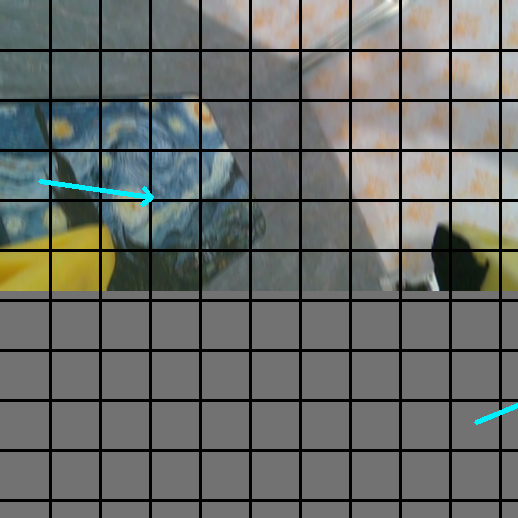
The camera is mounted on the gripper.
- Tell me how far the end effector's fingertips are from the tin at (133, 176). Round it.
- around 5 in
